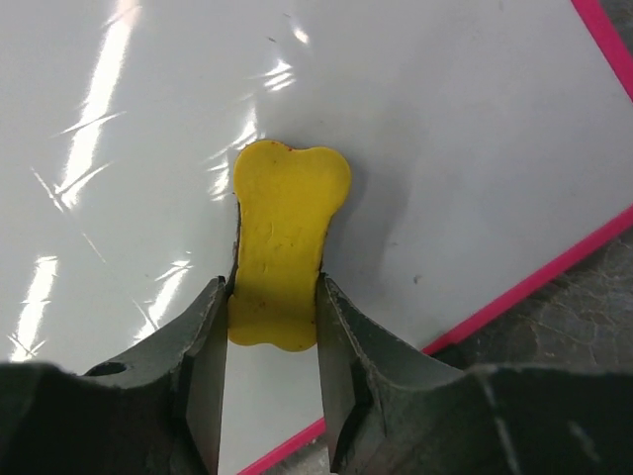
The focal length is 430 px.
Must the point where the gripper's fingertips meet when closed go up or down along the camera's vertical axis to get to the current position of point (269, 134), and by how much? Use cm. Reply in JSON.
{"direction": "up", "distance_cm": 5.3}

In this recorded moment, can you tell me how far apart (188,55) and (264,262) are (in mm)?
74

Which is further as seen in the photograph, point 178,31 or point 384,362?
point 178,31

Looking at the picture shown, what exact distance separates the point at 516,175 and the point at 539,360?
0.250 feet

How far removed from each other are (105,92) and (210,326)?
0.097 metres

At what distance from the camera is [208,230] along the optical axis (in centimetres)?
15.7

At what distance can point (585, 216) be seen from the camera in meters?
0.161

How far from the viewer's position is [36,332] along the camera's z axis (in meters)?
0.165

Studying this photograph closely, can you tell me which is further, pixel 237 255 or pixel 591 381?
pixel 237 255

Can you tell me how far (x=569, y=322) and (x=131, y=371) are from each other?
0.170 meters

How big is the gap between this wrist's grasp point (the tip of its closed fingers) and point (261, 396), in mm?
58

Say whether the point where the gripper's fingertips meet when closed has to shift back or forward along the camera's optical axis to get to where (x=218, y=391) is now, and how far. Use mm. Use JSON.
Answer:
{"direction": "back", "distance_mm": 36}

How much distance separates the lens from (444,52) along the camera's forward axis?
0.470ft

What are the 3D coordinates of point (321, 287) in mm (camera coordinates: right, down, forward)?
(1, 16, 136)

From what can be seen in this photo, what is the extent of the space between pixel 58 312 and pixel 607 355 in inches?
8.38

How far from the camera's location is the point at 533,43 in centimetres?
14.4

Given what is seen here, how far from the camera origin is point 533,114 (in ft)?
0.492

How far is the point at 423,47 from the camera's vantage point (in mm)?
143

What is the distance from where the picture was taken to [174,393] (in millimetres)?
65

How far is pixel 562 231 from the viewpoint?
162 millimetres

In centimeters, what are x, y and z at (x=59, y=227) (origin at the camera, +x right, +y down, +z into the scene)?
(-9.8, -0.4, 15.4)

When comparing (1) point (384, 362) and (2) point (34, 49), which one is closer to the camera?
(1) point (384, 362)

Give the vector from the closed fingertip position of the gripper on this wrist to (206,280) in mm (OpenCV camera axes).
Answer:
(-28, -1, 14)

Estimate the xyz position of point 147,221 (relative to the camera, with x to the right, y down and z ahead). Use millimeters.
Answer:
(-63, -6, 155)

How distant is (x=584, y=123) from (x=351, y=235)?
0.282 ft

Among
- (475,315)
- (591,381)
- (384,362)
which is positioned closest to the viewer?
(591,381)

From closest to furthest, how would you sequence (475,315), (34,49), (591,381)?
(591,381) < (34,49) < (475,315)
